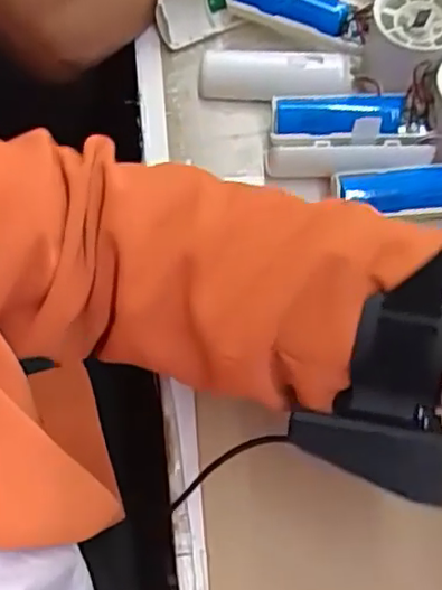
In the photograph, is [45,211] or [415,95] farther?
[415,95]

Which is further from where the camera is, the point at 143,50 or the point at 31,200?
the point at 143,50

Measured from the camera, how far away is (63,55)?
456mm

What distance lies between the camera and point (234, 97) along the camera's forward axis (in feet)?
1.537

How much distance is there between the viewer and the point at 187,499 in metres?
0.349

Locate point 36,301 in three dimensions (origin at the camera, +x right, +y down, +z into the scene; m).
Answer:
(-0.083, 0.004, 0.305)

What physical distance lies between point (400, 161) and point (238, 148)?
101 mm

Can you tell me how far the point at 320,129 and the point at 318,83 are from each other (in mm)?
40

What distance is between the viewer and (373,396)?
0.924 ft

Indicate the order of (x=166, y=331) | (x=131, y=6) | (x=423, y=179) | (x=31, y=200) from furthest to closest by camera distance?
(x=131, y=6)
(x=423, y=179)
(x=166, y=331)
(x=31, y=200)

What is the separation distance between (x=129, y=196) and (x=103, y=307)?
2.21 inches

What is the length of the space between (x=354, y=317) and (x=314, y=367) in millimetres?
27

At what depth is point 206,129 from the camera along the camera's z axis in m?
0.462

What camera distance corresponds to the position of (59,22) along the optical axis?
44.1cm

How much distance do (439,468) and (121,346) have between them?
151 millimetres

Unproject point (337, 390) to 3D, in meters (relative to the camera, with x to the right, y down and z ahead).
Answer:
(0.049, 0.041, 0.293)

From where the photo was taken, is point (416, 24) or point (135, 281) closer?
point (135, 281)

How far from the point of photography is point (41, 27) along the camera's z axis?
0.438 m

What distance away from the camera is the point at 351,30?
0.459 metres

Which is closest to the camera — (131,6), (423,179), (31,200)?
(31,200)

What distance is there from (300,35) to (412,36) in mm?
70

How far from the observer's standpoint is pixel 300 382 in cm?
29.2

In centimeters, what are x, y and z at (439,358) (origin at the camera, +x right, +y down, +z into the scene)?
(8.3, 2.5, 26.7)
